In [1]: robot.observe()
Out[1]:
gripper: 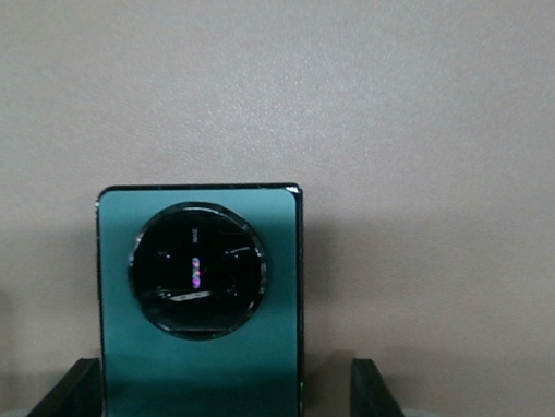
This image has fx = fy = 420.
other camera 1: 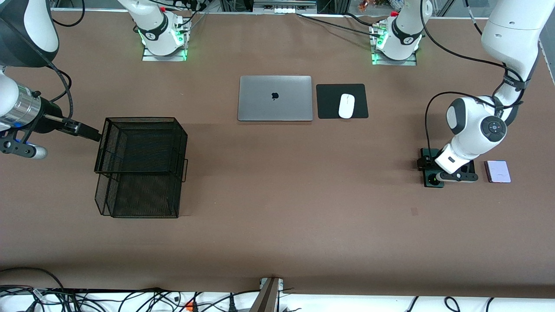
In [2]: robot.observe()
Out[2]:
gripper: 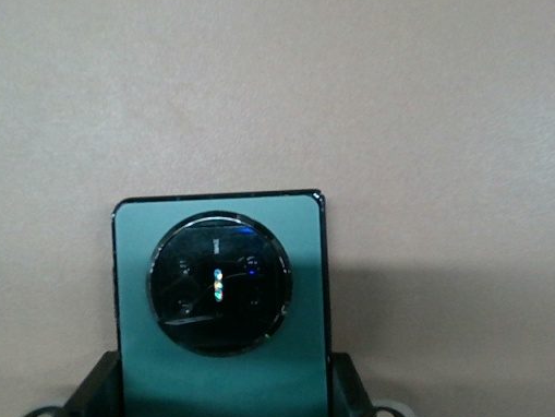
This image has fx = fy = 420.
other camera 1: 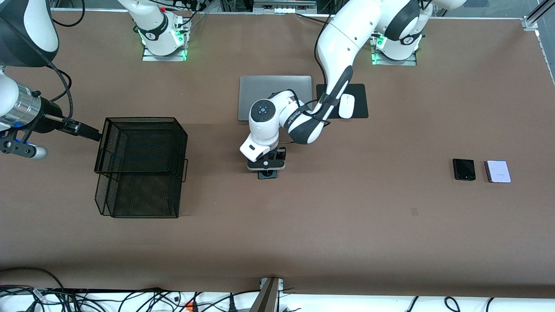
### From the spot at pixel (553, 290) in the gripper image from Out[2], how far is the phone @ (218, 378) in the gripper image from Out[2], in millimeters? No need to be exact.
123 mm

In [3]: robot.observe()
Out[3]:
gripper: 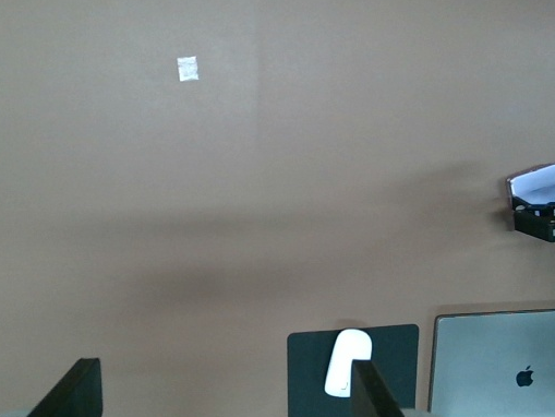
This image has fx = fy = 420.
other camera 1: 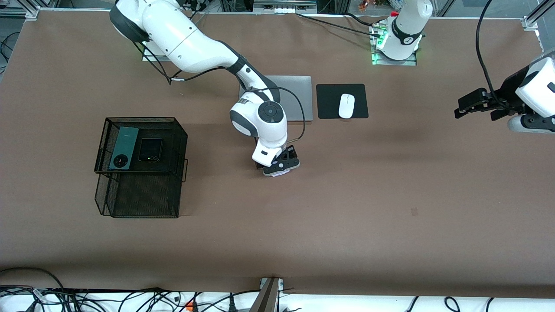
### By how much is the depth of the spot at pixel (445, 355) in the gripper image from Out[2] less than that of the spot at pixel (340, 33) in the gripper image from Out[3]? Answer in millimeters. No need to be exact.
409 mm

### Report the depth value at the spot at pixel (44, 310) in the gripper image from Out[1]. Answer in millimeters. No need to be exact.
152 mm

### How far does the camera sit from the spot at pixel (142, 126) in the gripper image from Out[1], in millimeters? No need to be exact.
149 mm

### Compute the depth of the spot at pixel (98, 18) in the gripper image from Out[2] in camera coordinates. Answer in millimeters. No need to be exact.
147 mm

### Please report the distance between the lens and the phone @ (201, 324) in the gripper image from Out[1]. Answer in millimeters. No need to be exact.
129 mm

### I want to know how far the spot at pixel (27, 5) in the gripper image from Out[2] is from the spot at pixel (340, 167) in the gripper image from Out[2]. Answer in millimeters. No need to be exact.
127 mm

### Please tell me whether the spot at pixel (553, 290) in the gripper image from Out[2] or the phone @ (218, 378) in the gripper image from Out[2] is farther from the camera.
The spot at pixel (553, 290) in the gripper image from Out[2]

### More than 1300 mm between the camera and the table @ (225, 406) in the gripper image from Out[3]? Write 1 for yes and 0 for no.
0

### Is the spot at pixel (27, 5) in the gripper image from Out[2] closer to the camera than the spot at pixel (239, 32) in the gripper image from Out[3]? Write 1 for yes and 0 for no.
1

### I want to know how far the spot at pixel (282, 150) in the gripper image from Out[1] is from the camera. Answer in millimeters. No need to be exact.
151 mm

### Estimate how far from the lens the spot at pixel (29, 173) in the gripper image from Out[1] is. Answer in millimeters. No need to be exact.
148 mm

